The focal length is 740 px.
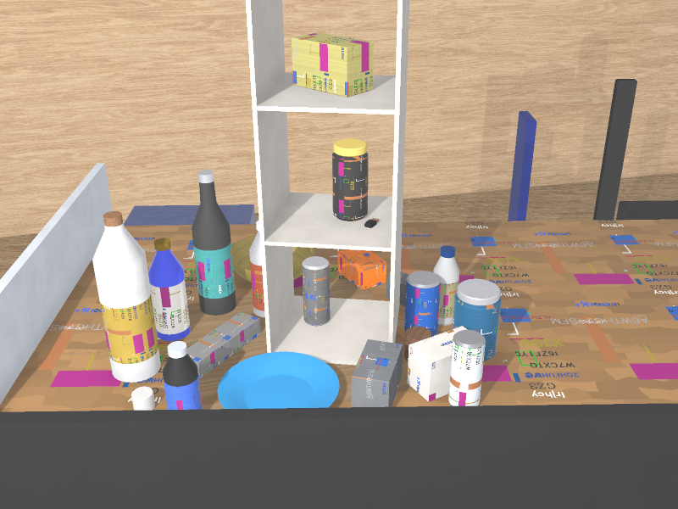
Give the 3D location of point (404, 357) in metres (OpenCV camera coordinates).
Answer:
(0.124, 0.194, 1.397)

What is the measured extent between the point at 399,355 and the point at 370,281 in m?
0.362

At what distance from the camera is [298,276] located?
1646 mm

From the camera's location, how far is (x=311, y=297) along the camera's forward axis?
145.5 centimetres

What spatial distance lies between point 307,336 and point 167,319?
10.74 inches

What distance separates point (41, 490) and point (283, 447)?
295 millimetres

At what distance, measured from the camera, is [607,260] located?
5.753 ft

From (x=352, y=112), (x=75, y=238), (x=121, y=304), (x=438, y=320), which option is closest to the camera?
(x=352, y=112)

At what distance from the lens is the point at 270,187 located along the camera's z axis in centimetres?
131.3

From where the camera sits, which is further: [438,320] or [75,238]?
[75,238]

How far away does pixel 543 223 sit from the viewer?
1947mm

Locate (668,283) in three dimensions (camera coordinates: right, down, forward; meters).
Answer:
(0.734, 0.065, 1.652)

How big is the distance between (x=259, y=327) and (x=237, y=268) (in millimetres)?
192

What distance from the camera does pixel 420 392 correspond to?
4.243 feet

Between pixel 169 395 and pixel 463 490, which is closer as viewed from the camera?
pixel 463 490

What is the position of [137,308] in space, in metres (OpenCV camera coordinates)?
(-0.349, 0.093, 1.283)

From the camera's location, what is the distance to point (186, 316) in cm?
145.7

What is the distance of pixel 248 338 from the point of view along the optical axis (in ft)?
4.737

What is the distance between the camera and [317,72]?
1250 millimetres

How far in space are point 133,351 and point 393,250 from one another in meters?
0.493

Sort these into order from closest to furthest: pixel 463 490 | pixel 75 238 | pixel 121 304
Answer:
pixel 463 490
pixel 121 304
pixel 75 238

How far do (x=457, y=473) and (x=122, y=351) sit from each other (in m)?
0.688
